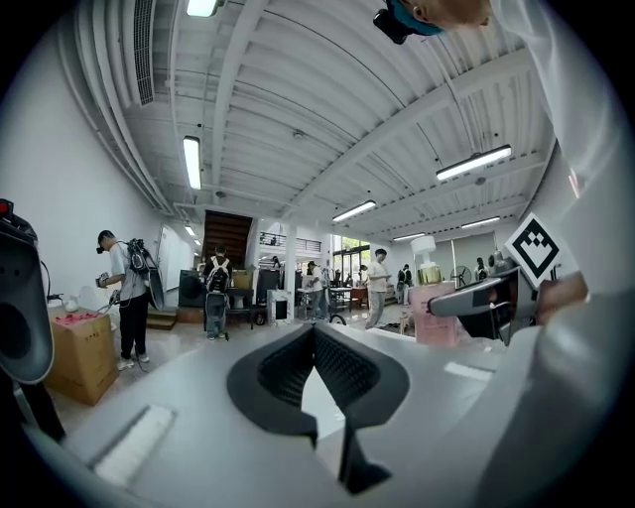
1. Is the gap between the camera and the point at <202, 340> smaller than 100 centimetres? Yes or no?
No.
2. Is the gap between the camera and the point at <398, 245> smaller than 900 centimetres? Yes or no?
Yes.
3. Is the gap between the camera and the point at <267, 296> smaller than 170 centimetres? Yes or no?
No.
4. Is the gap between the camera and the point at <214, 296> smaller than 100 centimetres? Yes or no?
No.
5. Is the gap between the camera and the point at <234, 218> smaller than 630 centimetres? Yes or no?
Yes.
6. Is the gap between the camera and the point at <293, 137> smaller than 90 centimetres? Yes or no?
No.
